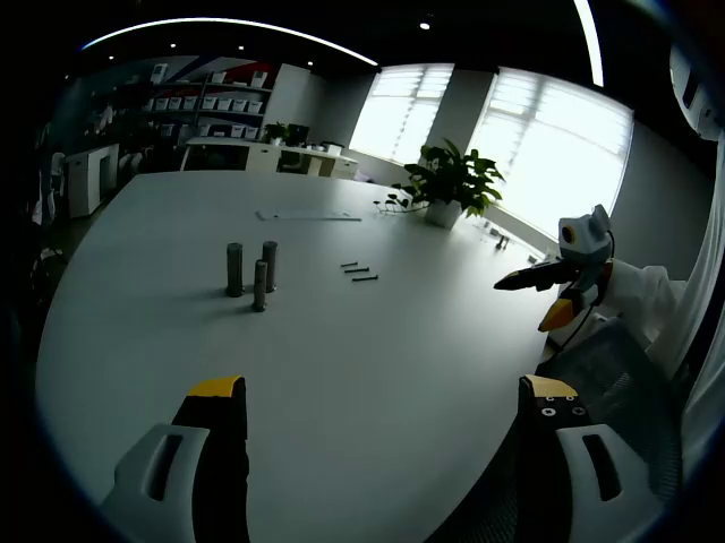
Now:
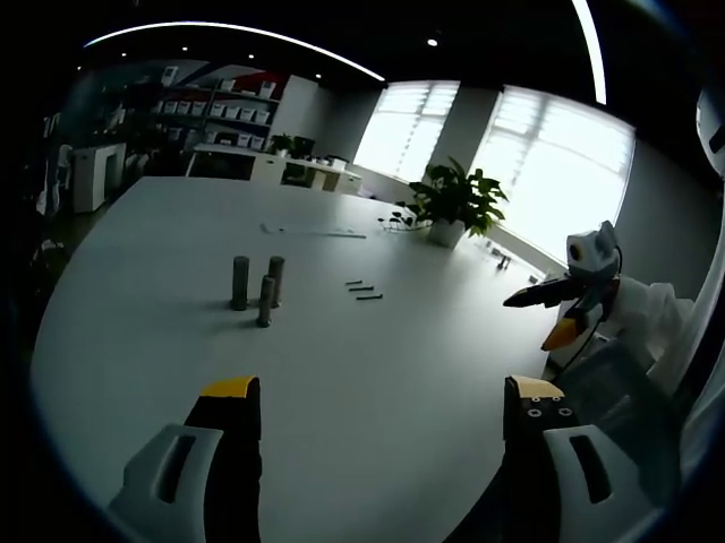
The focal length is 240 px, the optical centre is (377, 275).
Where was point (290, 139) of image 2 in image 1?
[284, 127]
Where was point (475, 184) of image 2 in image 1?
[470, 165]
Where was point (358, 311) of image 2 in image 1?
[355, 293]
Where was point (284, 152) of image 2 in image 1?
[279, 140]
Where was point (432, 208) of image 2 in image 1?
[427, 189]
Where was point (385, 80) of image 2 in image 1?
[378, 65]
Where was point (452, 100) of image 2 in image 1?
[447, 82]
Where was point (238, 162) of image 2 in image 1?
[232, 153]
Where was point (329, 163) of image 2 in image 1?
[324, 149]
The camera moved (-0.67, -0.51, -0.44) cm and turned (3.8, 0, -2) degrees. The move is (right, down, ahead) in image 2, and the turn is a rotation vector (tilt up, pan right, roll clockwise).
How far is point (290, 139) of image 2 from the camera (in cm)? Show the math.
Same point in image 1: (284, 127)
Lens distortion: too large to triangulate
Depth by eye: about 279.4 cm
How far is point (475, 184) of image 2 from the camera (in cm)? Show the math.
Same point in image 1: (470, 165)
Lens distortion: too large to triangulate
Depth by eye: about 90.1 cm
